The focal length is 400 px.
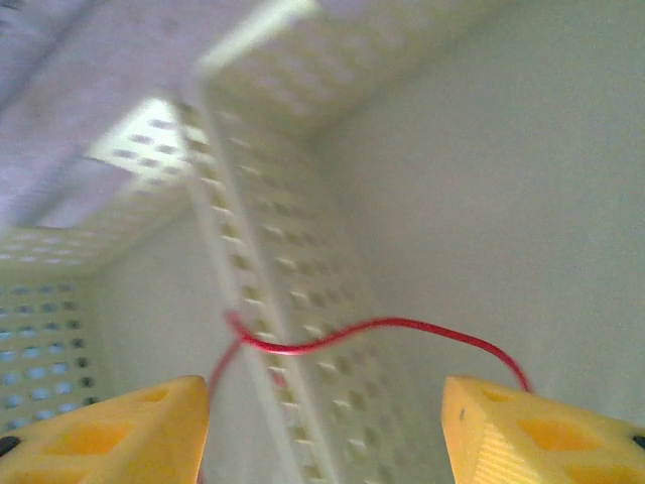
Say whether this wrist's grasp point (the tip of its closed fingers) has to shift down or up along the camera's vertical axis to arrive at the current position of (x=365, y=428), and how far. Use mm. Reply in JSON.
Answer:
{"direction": "down", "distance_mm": 41}

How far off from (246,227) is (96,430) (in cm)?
9.6

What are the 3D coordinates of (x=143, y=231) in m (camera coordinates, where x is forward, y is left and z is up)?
(0.297, 0.135, 0.011)

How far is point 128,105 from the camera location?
32.3cm

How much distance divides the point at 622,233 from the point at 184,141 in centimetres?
19.1

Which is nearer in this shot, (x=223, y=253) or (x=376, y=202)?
(x=223, y=253)

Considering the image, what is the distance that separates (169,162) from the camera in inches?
9.31

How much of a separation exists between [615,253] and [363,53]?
152mm

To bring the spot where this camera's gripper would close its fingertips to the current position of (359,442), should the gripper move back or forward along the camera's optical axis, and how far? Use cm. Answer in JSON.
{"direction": "forward", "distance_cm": 6.5}

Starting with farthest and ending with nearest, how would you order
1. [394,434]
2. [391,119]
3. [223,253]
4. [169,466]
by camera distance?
[391,119] > [394,434] > [223,253] > [169,466]

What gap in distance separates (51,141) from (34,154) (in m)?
0.029

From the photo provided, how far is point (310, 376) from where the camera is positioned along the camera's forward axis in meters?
0.152

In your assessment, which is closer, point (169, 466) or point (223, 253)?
point (169, 466)

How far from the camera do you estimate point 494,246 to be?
0.189 m

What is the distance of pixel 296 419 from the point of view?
0.468 ft

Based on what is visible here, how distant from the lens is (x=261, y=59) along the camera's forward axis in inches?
7.46

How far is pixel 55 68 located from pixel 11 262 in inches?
8.33

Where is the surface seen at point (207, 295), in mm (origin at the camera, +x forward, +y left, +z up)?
(266, 78, -33)

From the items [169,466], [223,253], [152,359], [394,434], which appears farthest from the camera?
[152,359]

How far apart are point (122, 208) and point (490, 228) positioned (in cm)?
22.8

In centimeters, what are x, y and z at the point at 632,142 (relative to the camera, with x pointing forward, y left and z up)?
(16.6, -13.1, 4.4)

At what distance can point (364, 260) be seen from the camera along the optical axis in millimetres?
217

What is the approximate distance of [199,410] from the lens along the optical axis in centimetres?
8.8

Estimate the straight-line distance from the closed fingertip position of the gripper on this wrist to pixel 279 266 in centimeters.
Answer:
7.9

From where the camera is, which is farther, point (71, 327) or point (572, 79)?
point (71, 327)

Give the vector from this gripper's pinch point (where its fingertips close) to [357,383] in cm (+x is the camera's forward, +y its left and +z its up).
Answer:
(8.3, -1.5, -2.6)

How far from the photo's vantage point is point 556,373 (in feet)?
0.570
